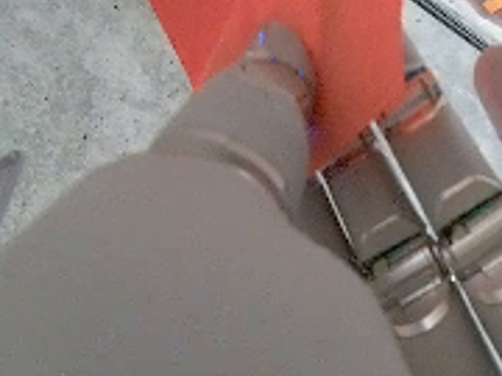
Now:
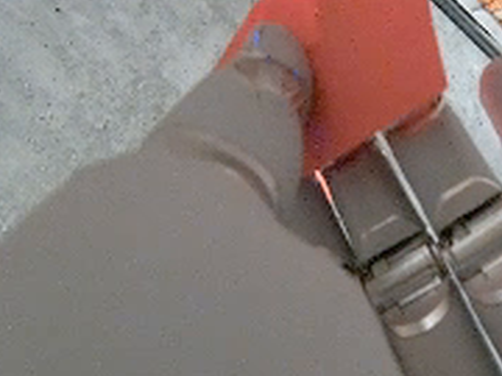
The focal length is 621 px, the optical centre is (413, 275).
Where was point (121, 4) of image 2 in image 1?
[28, 1]
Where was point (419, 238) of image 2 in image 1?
moved
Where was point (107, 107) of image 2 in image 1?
[35, 110]
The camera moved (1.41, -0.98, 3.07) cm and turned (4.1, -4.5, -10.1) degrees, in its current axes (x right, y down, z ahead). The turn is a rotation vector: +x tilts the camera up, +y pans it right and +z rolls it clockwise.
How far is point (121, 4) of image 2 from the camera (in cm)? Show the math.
Same point in image 1: (28, 1)
Lens distortion: small, but non-square pixels can throw off triangulation
Depth: about 76.1 cm
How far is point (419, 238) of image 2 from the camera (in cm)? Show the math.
Same point in image 1: it moved, so can't triangulate
Depth: about 12.1 cm
